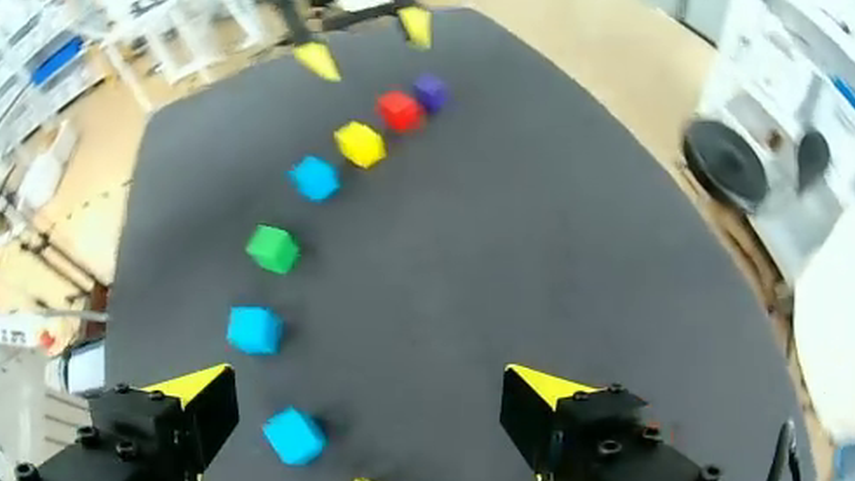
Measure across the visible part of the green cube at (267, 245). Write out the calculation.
Real size ~ 4.8 cm
Edge pixels: (251, 238), (296, 260)
Apparent size = sqrt((296 - 251)**2 + (260 - 238)**2) = 50 px
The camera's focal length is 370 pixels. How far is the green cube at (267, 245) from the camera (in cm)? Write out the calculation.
Depth = focal length * real size / apparent size = 370 * 4.8 / 50 = 35.5 cm
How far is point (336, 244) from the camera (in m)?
0.35
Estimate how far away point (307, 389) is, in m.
0.28
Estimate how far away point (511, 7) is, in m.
2.26
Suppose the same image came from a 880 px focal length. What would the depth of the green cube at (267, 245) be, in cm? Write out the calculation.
Depth = focal length * real size / apparent size = 880 * 4.8 / 50 = 84.5 cm
